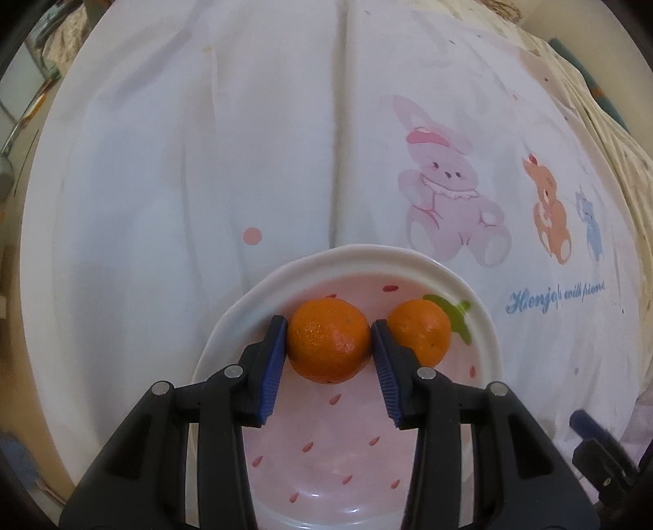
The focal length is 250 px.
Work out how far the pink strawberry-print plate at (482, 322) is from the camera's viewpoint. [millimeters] 143
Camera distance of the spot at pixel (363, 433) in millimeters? 131
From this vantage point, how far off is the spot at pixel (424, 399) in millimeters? 66
